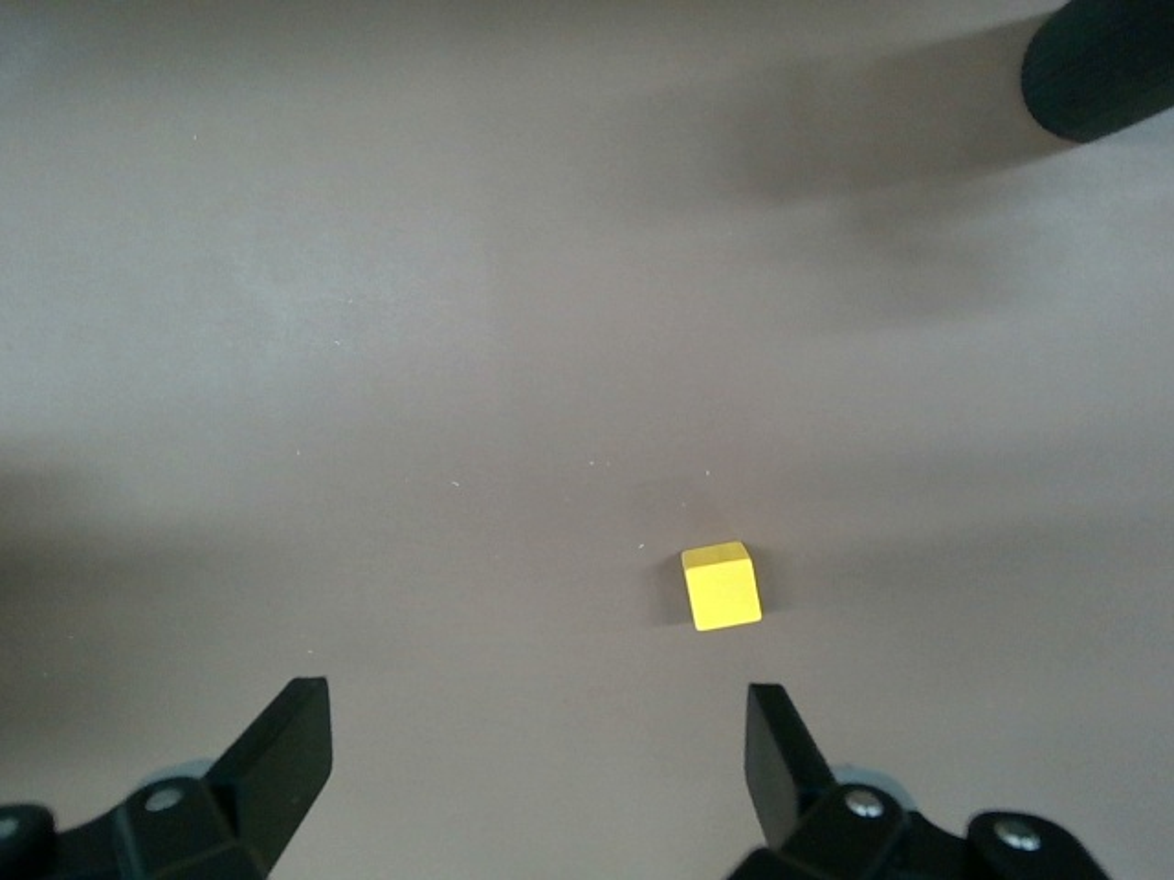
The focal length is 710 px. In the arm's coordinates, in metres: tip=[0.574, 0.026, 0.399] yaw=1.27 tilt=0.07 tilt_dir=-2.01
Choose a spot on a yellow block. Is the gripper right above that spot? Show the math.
Yellow block: pixel (721, 587)
Going straight down, the gripper lands at: (606, 464)
Offset right in the picture ~ 0.085 m
Offset up in the picture ~ -0.086 m
Picture right, in the arm's axes = (cos(yaw), sin(yaw)) = (cos(1.27), sin(1.27)) = (0.296, 0.955)
Picture up, in the arm's axes = (-sin(yaw), cos(yaw)) = (-0.955, 0.296)
Move = offset right * picture right + offset up * picture up = 0.085 * (0.296, 0.955) + (-0.086) * (-0.955, 0.296) = (0.107, 0.056) m
Target = tip + move = (0.574, 0.026) + (0.107, 0.056) = (0.681, 0.082) m
Distance to move = sqrt(0.107**2 + 0.056**2) = 0.121 m
Lined up (within 0.02 m)? 0.121 >= 0.02, so no
